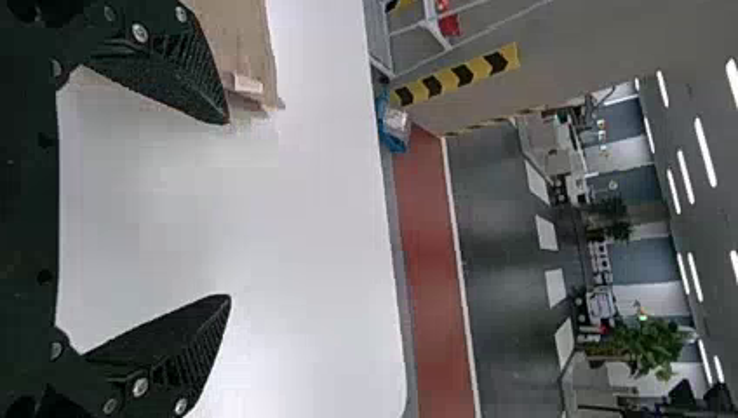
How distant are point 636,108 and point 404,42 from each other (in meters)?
11.49

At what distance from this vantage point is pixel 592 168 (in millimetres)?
11451

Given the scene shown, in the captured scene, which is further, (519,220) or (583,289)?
(583,289)

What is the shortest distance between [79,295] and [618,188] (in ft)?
45.11

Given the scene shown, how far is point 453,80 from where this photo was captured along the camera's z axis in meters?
2.17

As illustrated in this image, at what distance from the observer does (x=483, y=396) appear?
2893mm

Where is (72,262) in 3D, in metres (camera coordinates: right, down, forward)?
(-0.170, 0.031, 0.210)

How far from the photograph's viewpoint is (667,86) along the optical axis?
25.945ft

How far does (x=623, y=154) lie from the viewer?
1105.0 centimetres

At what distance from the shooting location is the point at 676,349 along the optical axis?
718.7 cm

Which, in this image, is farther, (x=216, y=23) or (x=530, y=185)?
(x=530, y=185)

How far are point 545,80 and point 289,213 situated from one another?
2294 millimetres

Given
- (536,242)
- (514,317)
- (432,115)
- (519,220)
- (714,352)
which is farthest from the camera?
(714,352)

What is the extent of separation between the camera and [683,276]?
1054.0 centimetres

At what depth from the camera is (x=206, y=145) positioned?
0.30 meters

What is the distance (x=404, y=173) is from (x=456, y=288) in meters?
1.01

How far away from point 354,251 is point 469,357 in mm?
2699

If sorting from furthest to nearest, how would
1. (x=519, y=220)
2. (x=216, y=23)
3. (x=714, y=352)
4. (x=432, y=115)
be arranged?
(x=714, y=352), (x=519, y=220), (x=432, y=115), (x=216, y=23)

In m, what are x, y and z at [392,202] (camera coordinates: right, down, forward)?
(0.106, -0.027, 2.263)

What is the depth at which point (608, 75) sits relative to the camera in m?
2.23

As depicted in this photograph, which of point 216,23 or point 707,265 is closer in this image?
point 216,23

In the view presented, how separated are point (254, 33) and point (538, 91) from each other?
2370mm

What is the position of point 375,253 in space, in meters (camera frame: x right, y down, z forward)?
(0.000, 0.058, 0.473)
